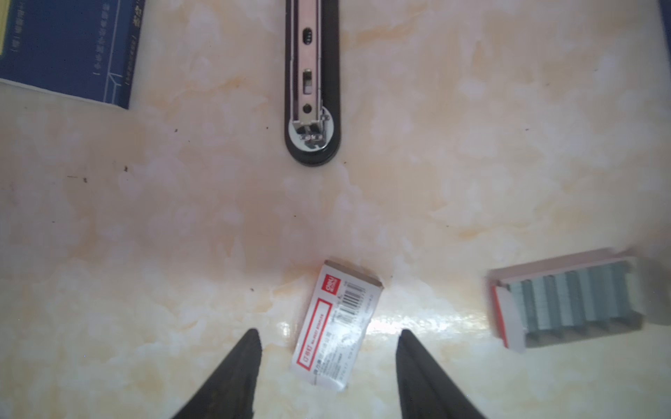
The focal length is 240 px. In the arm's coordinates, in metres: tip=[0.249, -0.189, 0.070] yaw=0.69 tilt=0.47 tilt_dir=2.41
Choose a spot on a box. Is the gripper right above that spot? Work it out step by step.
Box: pixel (346, 295)
Going straight down, the gripper lands at: (332, 295)
Offset right in the picture: about 0.009 m
Offset up in the picture: about 0.000 m
Picture right, in the arm's axes = (cos(yaw), sin(yaw)) = (cos(0.69), sin(0.69)) = (0.771, 0.637)
Picture up, in the arm's axes = (-sin(yaw), cos(yaw)) = (-0.637, 0.771)
Move = offset right * picture right + offset up * picture up = 0.009 * (0.771, 0.637) + 0.000 * (-0.637, 0.771) = (0.007, 0.006) m
New position = tip + move = (0.249, -0.189) + (0.007, 0.006) = (0.256, -0.183) m
Length of the move = sqrt(0.007^2 + 0.006^2) = 0.009 m
Lined up (within 0.02 m)? 0.009 < 0.02, so yes
